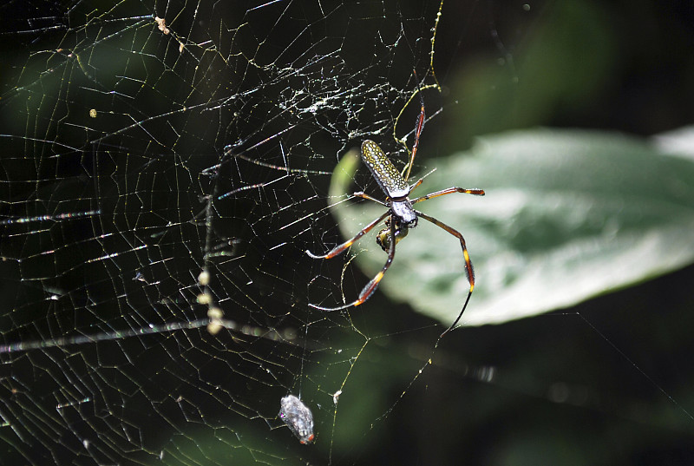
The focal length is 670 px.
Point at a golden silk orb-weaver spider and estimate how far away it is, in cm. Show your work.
Position in the image: (398, 215)
Edge pixels: (422, 101), (441, 335)
Size in pixels = sqrt((441 - 422)^2 + (335 - 101)^2) = 235 px
Physical size: about 9.0 cm
Depth = focal length * physical size / size in pixels = 670 * 9.0 / 235 = 25.7 cm
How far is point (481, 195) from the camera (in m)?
0.250
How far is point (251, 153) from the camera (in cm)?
27.4
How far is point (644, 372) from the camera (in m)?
0.301
